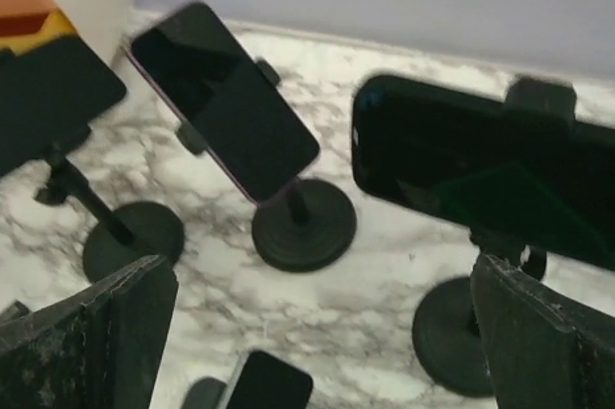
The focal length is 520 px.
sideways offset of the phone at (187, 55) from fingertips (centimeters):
left by 10.0
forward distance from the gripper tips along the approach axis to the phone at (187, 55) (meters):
0.230
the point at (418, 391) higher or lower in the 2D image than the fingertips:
lower
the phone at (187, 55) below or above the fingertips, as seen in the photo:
above
